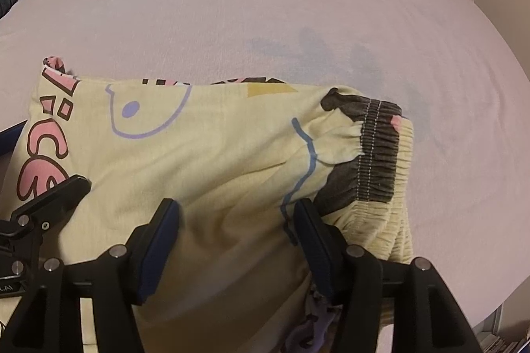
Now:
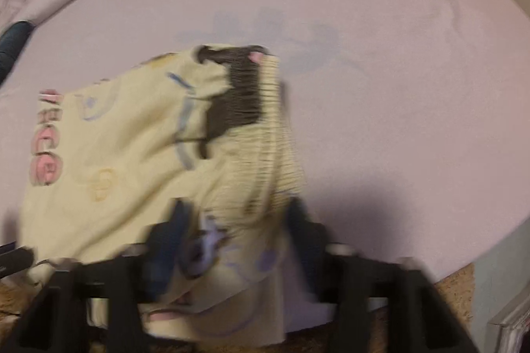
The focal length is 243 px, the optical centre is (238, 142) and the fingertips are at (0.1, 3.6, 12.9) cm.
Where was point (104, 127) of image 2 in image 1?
[154, 158]
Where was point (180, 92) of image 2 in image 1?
[294, 143]
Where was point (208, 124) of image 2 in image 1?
[328, 192]
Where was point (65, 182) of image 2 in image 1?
[80, 219]
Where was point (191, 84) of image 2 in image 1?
[308, 135]
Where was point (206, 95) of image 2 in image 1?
[330, 156]
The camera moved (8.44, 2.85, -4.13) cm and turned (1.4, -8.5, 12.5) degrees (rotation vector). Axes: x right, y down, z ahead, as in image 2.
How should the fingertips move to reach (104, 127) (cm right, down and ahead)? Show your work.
In image 1: (154, 158)
Lens distortion: too large to triangulate
Estimated depth ≈ 16.4 cm
Right of the camera ≈ -10.1 cm
Down from the camera ≈ -1.2 cm
From the fingertips = (right, down, depth) - fingertips = (-10.1, -1.2, 16.4) - (0.1, 3.6, 12.9) = (-10.2, -4.8, 3.5) cm
Between the fingers? no
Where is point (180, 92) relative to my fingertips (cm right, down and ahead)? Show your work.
In image 1: (294, 143)
Lens distortion: small
With the camera's turn undone = (294, 143) rotated by (-1.4, 8.5, -12.5) degrees = (333, 132)
Parallax in x = 333 - 180 = 153 px
Pixels from centre = 333 - 238 = 95 px
Depth = (focal length × move right - pixels from centre × move ahead) / parallax = (243 × 8.44 - 95 × (-4.13)) / 153 = (2050.92 - (-392.35)) / 153 = 2443.27 / 153 = 16.0 cm
Right of the camera ≈ -3.9 cm
Down from the camera ≈ -3.4 cm
From the fingertips = (right, down, depth) - fingertips = (-3.9, -3.4, 16.0) - (0.1, 3.6, 12.9) = (-4.0, -7.0, 3.1) cm
Between the fingers? no
